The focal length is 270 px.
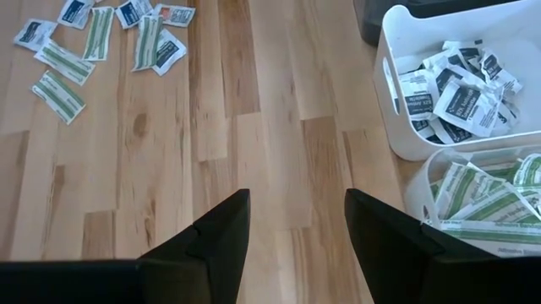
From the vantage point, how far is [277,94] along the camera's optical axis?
326mm

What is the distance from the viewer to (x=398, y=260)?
0.068 m

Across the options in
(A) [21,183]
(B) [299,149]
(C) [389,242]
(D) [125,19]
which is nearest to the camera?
(C) [389,242]

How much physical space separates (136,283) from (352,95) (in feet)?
1.018

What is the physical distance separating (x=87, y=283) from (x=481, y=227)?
280 mm

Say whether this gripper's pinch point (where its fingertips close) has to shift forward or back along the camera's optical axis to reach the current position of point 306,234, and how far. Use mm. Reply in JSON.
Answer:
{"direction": "forward", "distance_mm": 170}

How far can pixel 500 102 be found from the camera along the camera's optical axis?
0.890 ft

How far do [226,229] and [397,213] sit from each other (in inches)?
1.95

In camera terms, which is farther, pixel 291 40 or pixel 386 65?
pixel 291 40

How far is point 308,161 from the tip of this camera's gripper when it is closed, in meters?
0.192

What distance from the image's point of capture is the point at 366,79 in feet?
1.042

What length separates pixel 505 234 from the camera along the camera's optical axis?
0.218m

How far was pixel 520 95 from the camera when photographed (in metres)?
0.281

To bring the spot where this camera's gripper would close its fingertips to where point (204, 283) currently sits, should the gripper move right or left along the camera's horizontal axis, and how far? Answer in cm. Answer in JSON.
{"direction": "left", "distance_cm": 2.5}

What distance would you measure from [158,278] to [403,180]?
28.5 centimetres

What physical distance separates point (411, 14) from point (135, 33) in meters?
0.347

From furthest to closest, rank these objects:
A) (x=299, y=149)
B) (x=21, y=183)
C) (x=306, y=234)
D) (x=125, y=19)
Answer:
(x=125, y=19) → (x=21, y=183) → (x=299, y=149) → (x=306, y=234)

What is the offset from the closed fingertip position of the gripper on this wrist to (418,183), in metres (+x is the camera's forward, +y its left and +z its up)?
(0.118, -0.109, -0.009)

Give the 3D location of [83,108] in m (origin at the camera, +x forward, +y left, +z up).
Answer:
(0.353, 0.251, 0.056)

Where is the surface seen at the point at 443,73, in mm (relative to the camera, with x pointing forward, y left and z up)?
(276, -171, 80)

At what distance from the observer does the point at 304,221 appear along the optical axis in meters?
0.283

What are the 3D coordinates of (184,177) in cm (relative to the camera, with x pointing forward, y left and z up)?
(31.2, 10.4, -3.0)

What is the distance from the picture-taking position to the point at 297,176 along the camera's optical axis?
297mm

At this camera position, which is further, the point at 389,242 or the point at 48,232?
the point at 48,232

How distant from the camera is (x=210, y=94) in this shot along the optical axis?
0.337 m

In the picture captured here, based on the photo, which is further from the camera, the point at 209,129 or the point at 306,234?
the point at 209,129

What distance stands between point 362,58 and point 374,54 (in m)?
0.016
